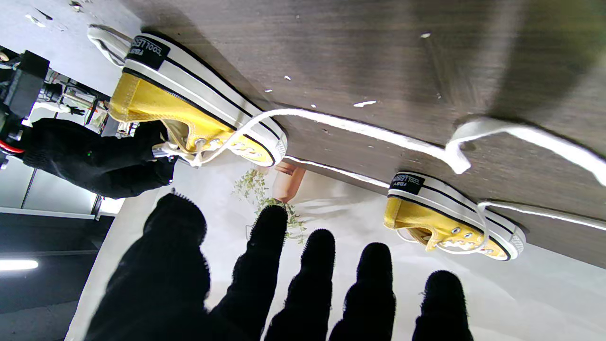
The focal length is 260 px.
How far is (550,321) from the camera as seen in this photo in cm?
36.3

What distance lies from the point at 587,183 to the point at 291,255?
0.545 m

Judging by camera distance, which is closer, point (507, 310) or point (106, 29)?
point (106, 29)

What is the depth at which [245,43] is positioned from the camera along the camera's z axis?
151mm

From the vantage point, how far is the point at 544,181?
0.171 metres

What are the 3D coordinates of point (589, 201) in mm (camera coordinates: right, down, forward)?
(203, 12, 173)

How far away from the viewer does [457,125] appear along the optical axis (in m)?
0.145

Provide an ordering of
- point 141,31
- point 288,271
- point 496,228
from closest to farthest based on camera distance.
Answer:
point 141,31
point 496,228
point 288,271

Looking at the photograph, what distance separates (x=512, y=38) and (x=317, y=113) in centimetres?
14.8

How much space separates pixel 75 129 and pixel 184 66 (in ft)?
0.497

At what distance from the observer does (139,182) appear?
281 millimetres

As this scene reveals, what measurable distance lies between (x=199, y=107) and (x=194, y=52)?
4.0 cm

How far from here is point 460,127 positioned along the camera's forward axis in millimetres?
139

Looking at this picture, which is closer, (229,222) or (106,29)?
(106,29)

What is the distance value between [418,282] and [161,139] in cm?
47.6

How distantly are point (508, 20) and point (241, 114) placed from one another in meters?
0.208

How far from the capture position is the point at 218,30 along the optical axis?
0.148 metres

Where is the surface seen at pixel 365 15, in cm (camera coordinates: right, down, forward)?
(2.5, -6.0, 9.1)

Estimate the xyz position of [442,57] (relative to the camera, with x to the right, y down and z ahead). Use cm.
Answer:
(5.6, -4.8, 9.7)

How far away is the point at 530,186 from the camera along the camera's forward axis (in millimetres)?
190

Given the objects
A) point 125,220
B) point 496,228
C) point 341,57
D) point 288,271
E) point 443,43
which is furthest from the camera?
point 125,220

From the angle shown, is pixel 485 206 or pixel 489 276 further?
pixel 489 276

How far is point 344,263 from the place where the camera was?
55.8 centimetres
